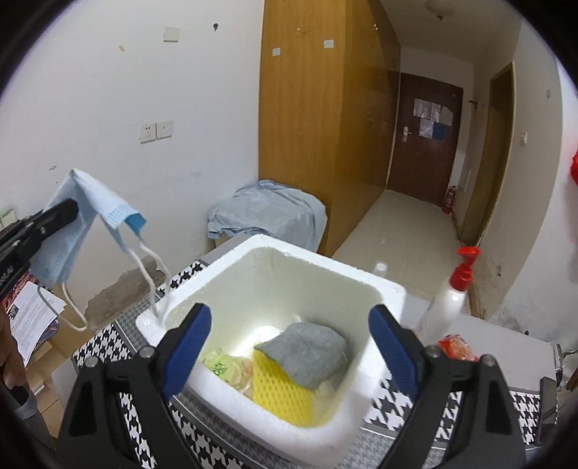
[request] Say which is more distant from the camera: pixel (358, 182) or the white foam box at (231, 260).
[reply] pixel (358, 182)
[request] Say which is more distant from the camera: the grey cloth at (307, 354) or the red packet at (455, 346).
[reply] the red packet
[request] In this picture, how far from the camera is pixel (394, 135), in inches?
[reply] 115.0 inches
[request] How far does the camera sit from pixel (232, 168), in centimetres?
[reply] 132.7 centimetres
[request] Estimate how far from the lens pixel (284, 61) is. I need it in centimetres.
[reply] 102.5 centimetres
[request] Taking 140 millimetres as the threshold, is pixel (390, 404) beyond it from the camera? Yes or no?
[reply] yes
